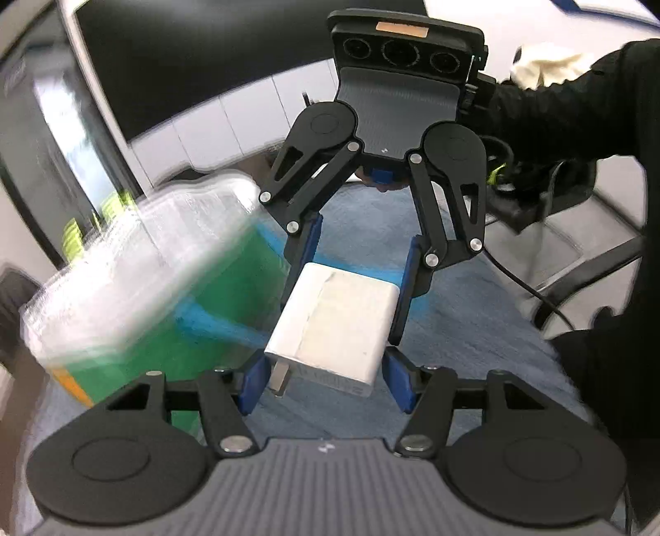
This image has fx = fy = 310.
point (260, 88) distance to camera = 173.9 cm
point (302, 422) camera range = 24.5 cm
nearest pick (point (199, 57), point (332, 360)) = point (332, 360)
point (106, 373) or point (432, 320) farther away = point (432, 320)
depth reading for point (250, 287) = 27.6 cm
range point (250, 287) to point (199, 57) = 204.7 cm
